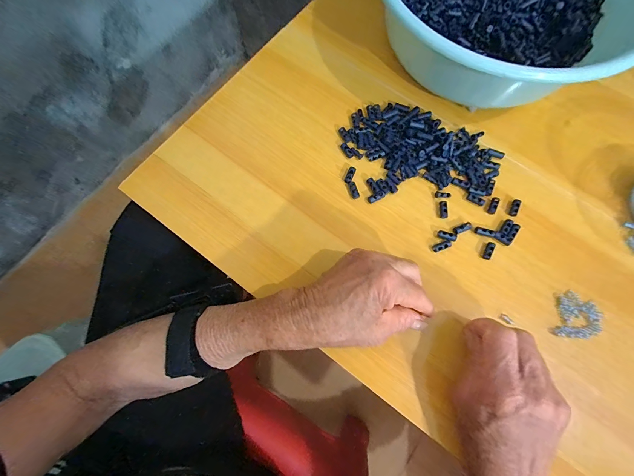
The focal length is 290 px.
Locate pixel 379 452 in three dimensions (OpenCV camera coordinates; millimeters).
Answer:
(151, 517, 688)

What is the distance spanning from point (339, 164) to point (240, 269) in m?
0.162

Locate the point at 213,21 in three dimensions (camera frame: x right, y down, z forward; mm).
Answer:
(-295, -615, 811)

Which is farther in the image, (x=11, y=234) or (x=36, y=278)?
(x=36, y=278)

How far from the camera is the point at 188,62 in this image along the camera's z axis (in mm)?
833

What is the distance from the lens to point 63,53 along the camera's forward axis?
581 mm

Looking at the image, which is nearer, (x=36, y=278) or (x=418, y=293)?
(x=418, y=293)

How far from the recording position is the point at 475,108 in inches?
13.53

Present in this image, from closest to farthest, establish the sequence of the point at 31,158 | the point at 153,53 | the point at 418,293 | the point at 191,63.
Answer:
the point at 418,293 → the point at 31,158 → the point at 153,53 → the point at 191,63

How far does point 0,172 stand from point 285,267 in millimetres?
787

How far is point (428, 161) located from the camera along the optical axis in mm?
320

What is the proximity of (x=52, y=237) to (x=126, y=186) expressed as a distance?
0.797 metres

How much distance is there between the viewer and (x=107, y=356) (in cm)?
24.4

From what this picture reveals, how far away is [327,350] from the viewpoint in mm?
267

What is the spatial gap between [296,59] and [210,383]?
1.426 feet

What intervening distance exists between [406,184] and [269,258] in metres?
0.173

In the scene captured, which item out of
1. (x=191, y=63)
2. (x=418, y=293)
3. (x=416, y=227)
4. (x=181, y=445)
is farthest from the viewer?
(x=191, y=63)

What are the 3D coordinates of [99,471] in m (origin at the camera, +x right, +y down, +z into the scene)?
(-0.221, 0.237, 0.290)

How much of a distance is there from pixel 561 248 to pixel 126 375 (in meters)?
0.442

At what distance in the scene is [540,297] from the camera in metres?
0.287

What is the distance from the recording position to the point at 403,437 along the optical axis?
683 millimetres

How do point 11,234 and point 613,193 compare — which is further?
point 11,234

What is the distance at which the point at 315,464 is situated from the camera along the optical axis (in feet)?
1.447
